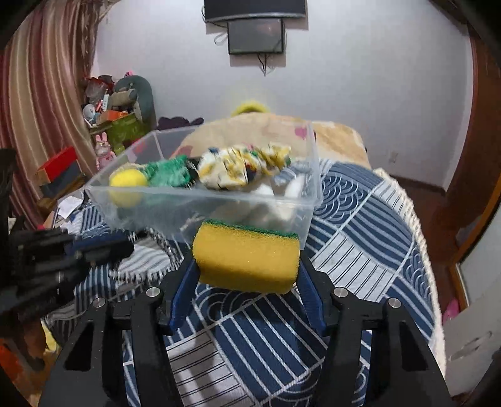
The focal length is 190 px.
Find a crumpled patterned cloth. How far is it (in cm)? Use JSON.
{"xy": [244, 169], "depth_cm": 13.7}
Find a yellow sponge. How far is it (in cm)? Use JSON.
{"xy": [247, 257], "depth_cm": 10.2}
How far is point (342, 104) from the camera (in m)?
1.198
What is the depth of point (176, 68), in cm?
124.0
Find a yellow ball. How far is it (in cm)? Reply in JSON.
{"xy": [128, 180], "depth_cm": 18.4}
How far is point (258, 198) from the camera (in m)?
0.126
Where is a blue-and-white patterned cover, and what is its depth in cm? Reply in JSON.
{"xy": [360, 244], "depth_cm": 15.8}
